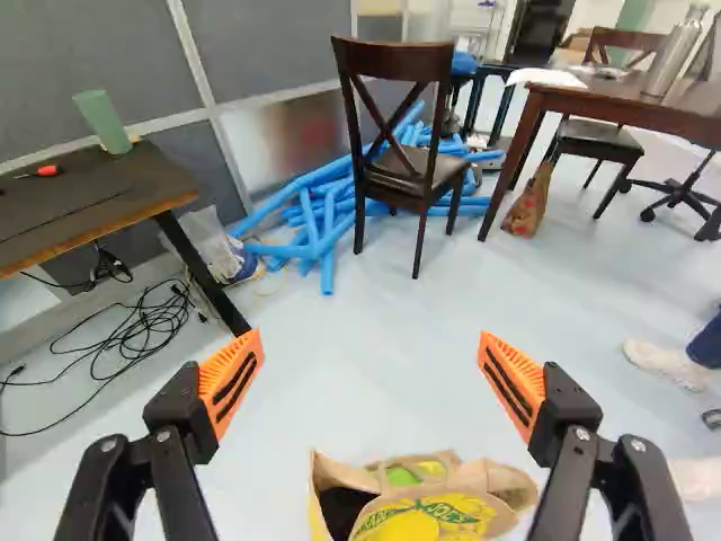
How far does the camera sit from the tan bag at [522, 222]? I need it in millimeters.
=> Around 1520 mm.
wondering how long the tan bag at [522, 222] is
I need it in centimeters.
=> Probably 44.3 cm.
